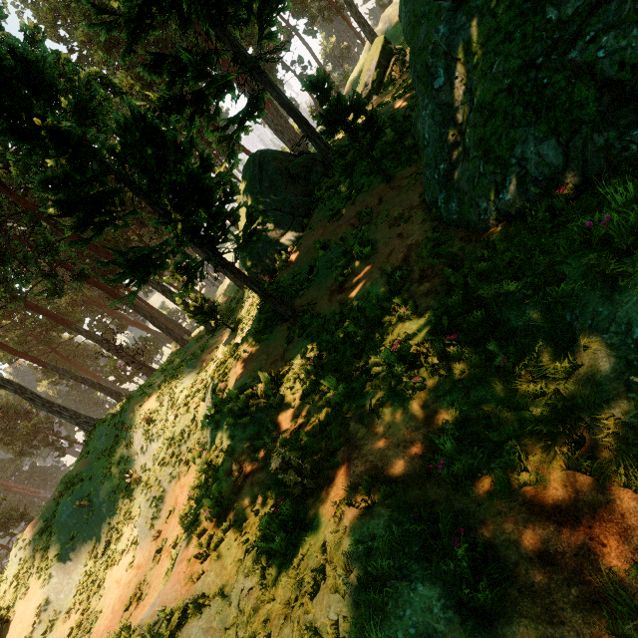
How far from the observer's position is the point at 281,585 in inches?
160

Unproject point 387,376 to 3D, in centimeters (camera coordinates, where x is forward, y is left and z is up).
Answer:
(543, -116, -97)

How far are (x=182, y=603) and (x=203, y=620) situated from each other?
874 mm

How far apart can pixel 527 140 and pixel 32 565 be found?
28952mm

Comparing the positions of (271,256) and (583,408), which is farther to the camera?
(271,256)

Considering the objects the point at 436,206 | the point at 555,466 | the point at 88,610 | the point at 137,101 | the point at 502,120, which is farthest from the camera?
the point at 88,610

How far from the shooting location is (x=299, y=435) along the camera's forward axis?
6.01 m

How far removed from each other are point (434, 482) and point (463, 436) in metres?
0.65

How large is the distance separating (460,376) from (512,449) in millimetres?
1295

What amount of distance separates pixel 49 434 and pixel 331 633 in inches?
2647

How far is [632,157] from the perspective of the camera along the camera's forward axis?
138 inches

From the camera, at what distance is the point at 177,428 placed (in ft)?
47.0

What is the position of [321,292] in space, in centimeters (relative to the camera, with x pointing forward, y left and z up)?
(979, -8, 81)

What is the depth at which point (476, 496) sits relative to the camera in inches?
130

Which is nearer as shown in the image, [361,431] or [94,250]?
[361,431]

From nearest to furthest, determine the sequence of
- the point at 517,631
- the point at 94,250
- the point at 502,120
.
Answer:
the point at 517,631 → the point at 502,120 → the point at 94,250

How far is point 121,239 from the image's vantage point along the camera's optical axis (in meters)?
37.9

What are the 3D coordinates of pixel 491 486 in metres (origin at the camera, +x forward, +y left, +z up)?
(3.28, -1.78, -1.72)

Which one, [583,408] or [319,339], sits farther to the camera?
[319,339]

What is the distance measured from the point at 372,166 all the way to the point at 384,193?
1.82 meters

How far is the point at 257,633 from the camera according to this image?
3691 mm

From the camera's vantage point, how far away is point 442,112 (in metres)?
6.86

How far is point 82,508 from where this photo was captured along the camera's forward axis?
60.2 ft
